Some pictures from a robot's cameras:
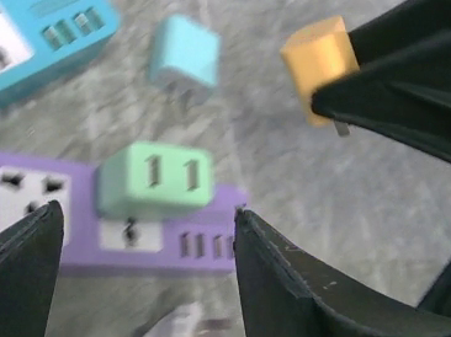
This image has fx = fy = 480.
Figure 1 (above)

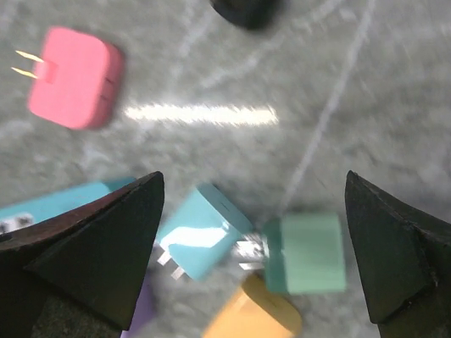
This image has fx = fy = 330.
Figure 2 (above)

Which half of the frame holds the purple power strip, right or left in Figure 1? left
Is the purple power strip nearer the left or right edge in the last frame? left
